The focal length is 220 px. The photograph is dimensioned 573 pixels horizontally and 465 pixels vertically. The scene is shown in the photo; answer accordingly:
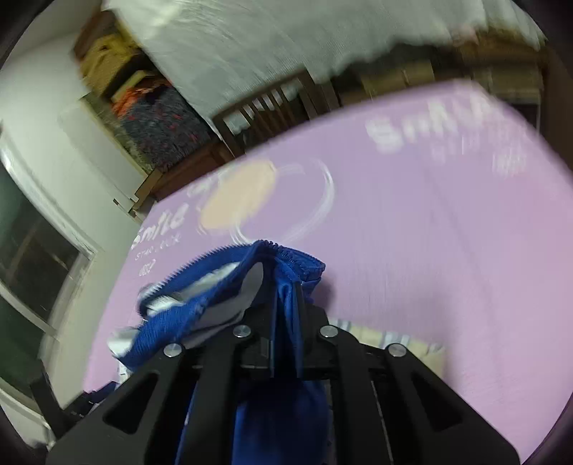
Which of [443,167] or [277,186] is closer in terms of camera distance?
[443,167]

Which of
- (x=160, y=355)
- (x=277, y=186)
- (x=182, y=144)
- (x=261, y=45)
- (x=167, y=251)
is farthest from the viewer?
(x=182, y=144)

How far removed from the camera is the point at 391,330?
0.133 m

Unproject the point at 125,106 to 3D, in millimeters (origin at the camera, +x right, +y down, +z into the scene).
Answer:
(-990, -803, 935)

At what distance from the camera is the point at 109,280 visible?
0.934 metres

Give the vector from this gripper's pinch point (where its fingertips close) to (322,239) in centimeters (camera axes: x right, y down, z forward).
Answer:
(3.7, -3.2, 9.1)

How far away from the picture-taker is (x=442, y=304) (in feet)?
0.407

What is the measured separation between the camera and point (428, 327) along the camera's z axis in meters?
0.120

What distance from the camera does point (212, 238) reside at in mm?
317

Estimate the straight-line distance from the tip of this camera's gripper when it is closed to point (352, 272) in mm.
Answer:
78

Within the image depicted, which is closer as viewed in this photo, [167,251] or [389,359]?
[389,359]

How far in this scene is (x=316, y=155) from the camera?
1.025ft

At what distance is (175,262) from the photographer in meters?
0.329

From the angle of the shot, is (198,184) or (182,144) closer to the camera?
(198,184)

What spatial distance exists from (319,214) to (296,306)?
16.3cm

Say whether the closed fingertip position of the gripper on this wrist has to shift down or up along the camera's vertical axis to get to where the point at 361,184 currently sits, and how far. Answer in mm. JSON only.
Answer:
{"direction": "up", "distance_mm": 95}

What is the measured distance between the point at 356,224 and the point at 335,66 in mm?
764

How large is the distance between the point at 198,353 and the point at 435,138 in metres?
0.322

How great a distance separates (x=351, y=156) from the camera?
0.275 metres

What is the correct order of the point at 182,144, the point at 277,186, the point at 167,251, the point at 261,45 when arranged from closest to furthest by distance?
the point at 277,186, the point at 167,251, the point at 261,45, the point at 182,144

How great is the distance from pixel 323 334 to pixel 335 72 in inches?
35.07

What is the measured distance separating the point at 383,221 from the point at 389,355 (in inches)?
6.16

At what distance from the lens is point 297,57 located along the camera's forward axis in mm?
619

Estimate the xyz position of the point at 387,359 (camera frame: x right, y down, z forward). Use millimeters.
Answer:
(36, 43, 61)

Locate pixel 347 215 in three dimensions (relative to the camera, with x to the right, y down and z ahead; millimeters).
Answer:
(66, -20, 223)

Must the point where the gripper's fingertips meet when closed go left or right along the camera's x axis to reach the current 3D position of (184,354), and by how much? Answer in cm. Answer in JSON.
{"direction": "left", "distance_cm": 3.5}

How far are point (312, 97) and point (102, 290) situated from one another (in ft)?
4.405
